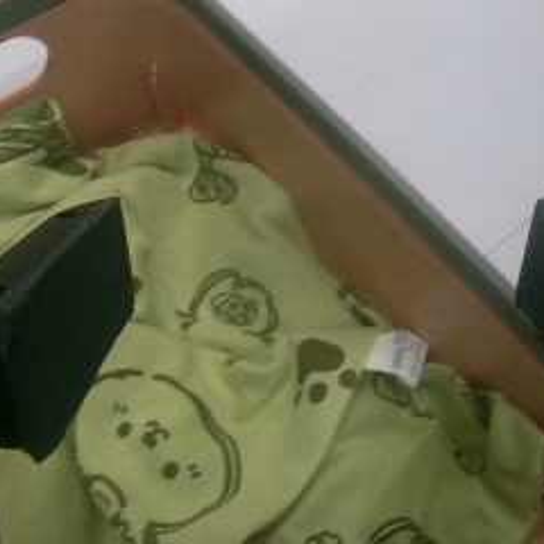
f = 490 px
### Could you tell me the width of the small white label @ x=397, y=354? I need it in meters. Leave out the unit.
0.019

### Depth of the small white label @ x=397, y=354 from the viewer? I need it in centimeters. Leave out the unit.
18.1

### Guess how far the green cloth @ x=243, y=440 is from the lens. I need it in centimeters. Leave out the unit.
17.5

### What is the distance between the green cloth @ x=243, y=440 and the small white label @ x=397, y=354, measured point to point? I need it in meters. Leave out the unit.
0.064

